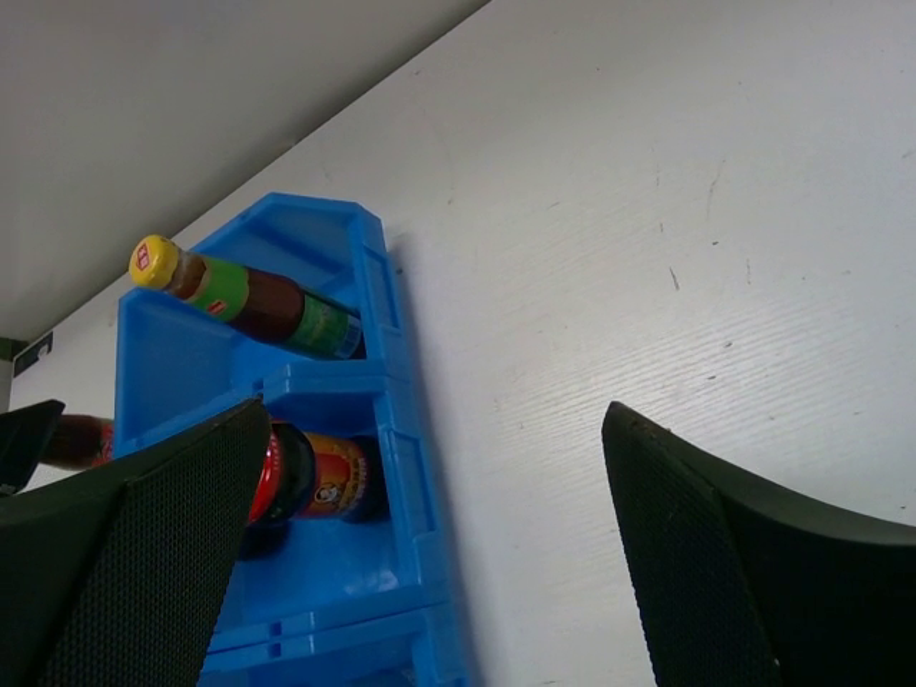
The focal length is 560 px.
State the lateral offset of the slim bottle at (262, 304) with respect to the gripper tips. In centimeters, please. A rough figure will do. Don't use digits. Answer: left thirteen centimetres
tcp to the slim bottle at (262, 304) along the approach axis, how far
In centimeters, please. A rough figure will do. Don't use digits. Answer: nineteen centimetres
